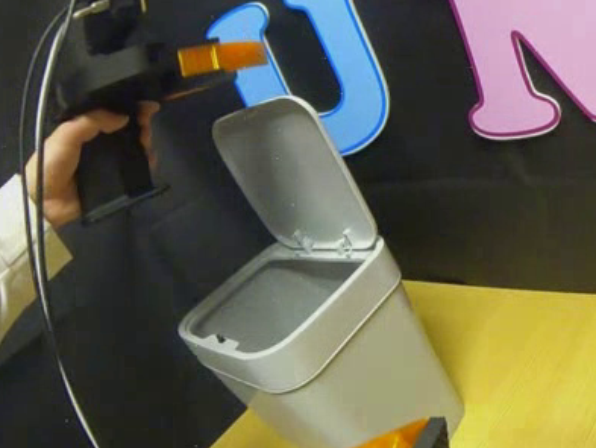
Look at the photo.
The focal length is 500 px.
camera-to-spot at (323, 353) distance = 17.2 inches
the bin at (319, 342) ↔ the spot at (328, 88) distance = 17.2 inches
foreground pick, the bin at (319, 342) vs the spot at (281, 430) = The bin at (319, 342)
